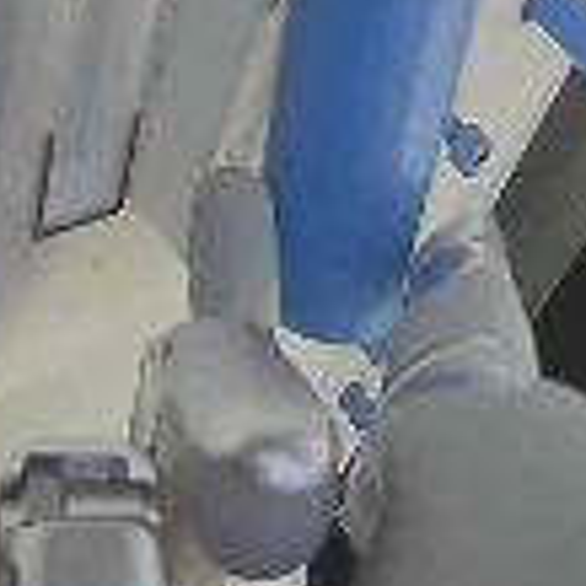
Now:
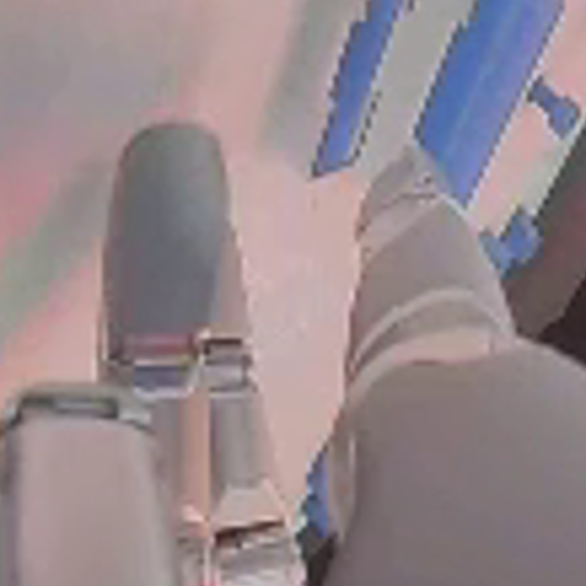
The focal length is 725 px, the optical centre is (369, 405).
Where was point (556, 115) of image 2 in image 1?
[460, 146]
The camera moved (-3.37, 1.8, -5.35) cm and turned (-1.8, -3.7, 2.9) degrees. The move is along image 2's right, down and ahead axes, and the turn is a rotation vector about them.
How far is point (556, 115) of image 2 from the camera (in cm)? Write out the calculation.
Match in image 1: (460, 146)
Lens distortion: too large to triangulate
Estimated depth ≈ 26.1 cm
